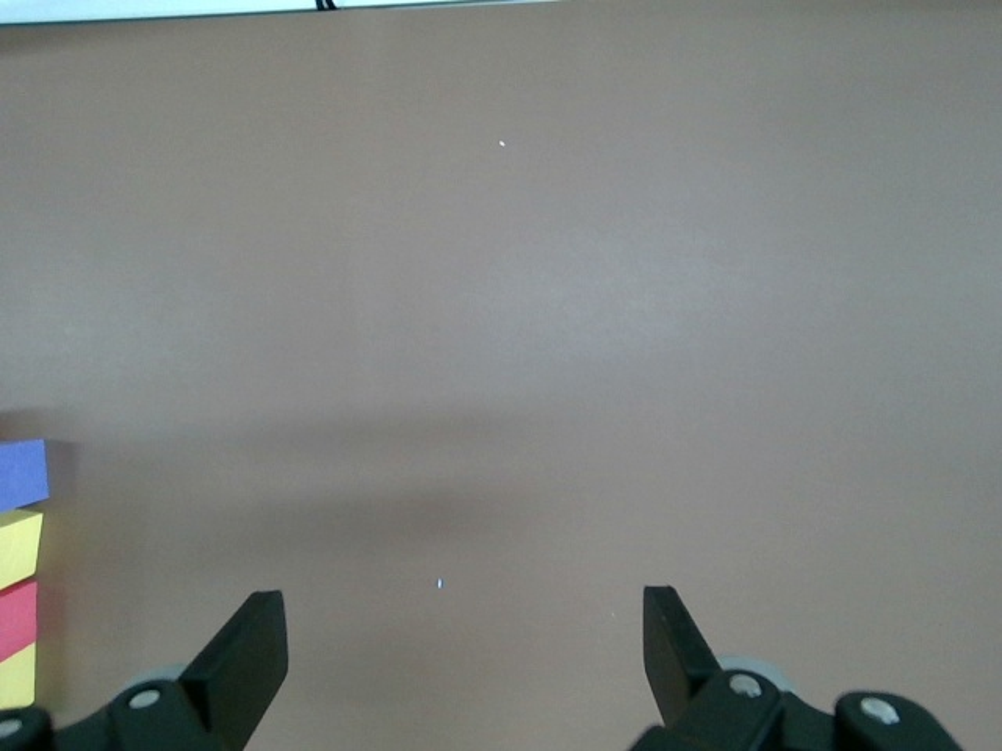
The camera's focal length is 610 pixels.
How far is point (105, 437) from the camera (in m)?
0.594
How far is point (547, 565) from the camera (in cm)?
59.1
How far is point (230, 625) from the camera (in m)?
0.131
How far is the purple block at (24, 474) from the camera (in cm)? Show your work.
Actual size ~ 5.9 cm
Opposite edges: (24, 441), (24, 504)
Size in the image = 504 - 441 = 63 px
Distance = focal length * actual size / size in the image = 610 * 5.9 / 63 = 57.1 cm
